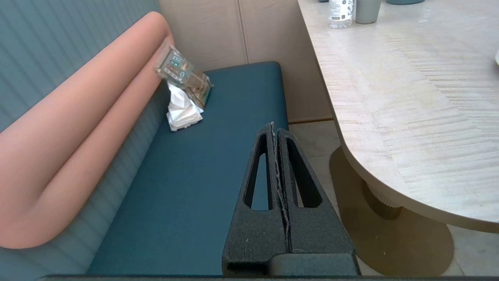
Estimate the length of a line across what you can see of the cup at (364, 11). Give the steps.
Real size ≈ 6.3 cm
Opposite edges: (356, 11), (378, 11)
Size in the image = 378 - 356 = 22 px
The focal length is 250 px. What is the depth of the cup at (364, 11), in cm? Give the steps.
Depth = focal length * real size / size in the image = 250 * 6.3 / 22 = 71.6 cm
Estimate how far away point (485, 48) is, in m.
0.53
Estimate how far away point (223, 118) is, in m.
1.06
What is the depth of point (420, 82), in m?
0.47
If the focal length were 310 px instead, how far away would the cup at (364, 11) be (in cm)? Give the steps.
Depth = focal length * real size / size in the image = 310 * 6.3 / 22 = 88.8 cm
